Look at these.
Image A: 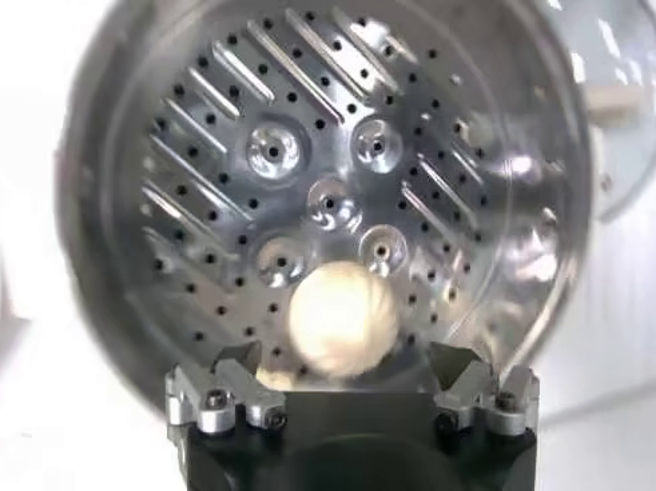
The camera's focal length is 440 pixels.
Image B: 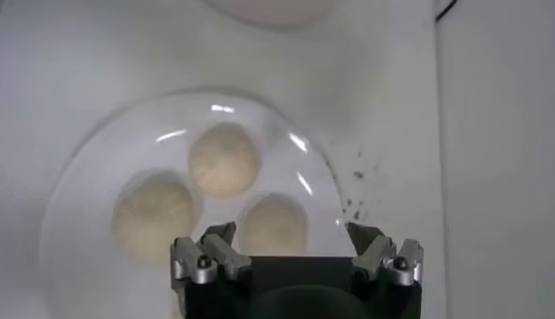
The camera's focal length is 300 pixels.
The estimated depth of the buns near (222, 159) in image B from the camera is 344 mm.
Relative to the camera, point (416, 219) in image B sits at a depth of 400 mm.
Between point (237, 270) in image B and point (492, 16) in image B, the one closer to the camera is point (237, 270) in image B.
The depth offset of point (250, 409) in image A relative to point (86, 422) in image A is -292 mm.
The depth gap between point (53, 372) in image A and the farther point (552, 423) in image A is 92 mm.
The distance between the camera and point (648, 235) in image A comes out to 624 mm.
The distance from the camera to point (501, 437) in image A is 144 mm.
